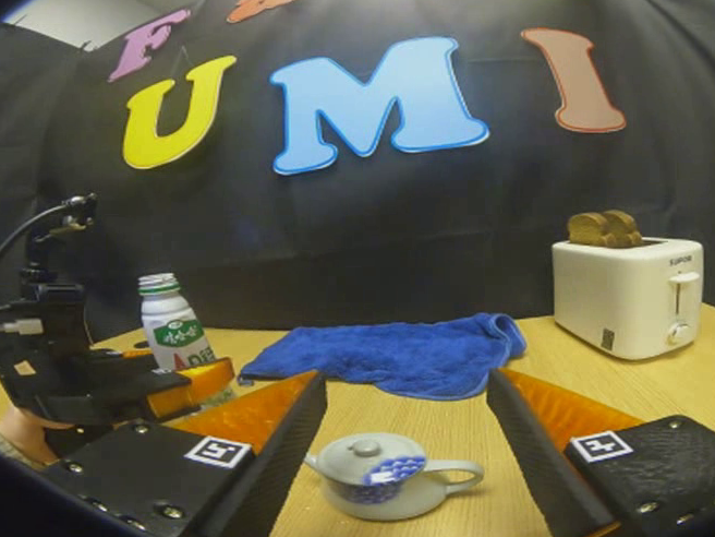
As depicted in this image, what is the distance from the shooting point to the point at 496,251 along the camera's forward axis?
22.22 inches

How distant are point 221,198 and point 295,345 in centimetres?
38.3

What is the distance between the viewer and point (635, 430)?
0.066 metres

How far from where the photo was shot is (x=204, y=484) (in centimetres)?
6.0

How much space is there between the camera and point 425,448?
26.1cm

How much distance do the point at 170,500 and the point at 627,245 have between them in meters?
0.457

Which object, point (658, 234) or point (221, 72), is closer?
point (658, 234)

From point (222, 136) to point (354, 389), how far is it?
611 mm

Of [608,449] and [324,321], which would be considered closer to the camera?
[608,449]

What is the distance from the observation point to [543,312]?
0.567 metres

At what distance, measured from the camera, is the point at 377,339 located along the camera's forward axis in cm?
54.6

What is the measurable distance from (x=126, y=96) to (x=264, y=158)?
21.92 inches

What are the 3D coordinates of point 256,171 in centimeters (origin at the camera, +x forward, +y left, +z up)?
(66.4, 19.8, 21.6)

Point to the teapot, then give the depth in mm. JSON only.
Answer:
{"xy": [386, 487], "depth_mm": 161}

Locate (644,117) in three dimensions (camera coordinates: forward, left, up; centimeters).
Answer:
(42.3, -49.7, 30.6)

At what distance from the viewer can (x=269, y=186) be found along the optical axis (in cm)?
66.2

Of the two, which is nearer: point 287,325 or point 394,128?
point 394,128

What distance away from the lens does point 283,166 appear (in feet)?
2.102
